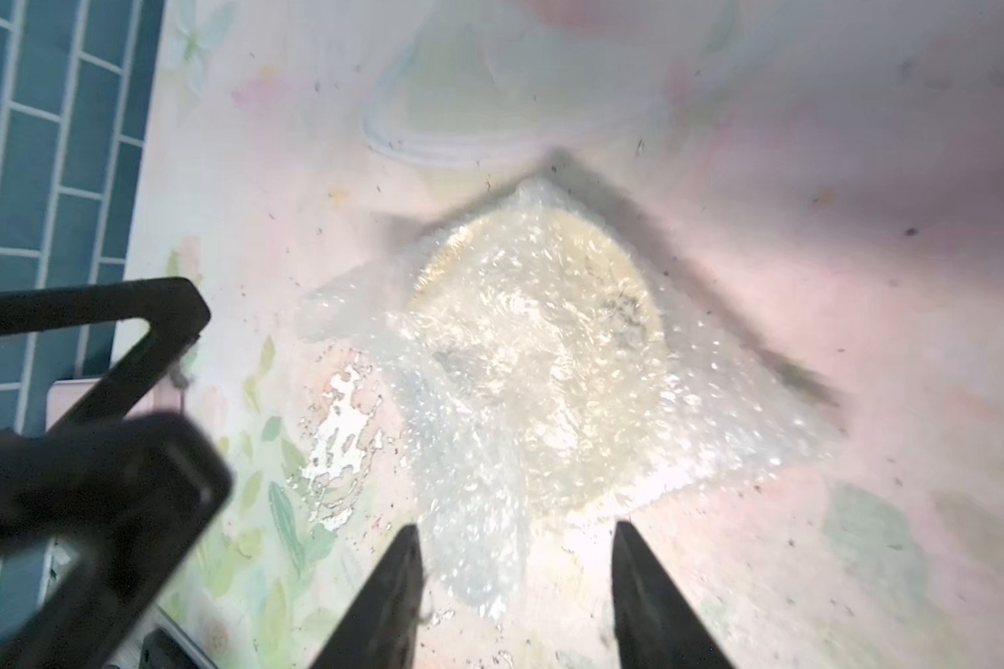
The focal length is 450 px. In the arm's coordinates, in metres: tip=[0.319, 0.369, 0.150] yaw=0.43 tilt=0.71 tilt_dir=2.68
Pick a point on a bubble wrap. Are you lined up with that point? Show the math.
Bubble wrap: at (580, 395)
Spot straight below the gripper: (645, 411)
Gap right in the picture ≈ -0.032 m
Gap up in the picture ≈ 0.005 m
Picture right, in the arm's axes = (cos(yaw), sin(yaw)) = (cos(0.43), sin(0.43)) = (0.909, 0.417)
Picture up, in the arm's axes = (-sin(yaw), cos(yaw)) = (-0.417, 0.909)
Move = gap right × picture right + gap up × picture up = -0.032 × (0.909, 0.417) + 0.005 × (-0.417, 0.909) = (-0.031, -0.009) m
Target = tip + move = (0.319, 0.369) + (-0.031, -0.009) = (0.288, 0.360) m
Distance to move = √((-0.031)² + (-0.009)²) = 0.032 m
Lined up (within 0.02 m)? 0.032 ≥ 0.02, so no
